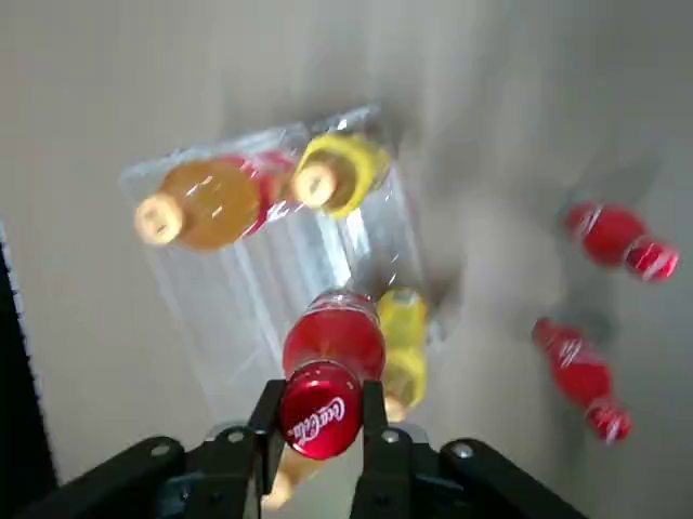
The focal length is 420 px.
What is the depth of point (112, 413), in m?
0.688
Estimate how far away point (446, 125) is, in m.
0.465
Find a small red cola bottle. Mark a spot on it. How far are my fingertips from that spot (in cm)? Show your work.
Where the fingertips would meet: pixel (326, 401), depth ~ 15.6 cm
Small red cola bottle: pixel (580, 372), depth ~ 41.8 cm
Ahead = object depth - fingertip depth = 41.8 - 15.6 = 26.2 cm
Right of the fingertips ~ 24.1 cm
Down from the fingertips ~ 5.7 cm
Straight-line distance = sqrt(ahead**2 + right**2 + down**2) = sqrt(26.2**2 + 24.1**2 + 5.7**2) = 36.1 cm
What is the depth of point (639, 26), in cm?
40.5
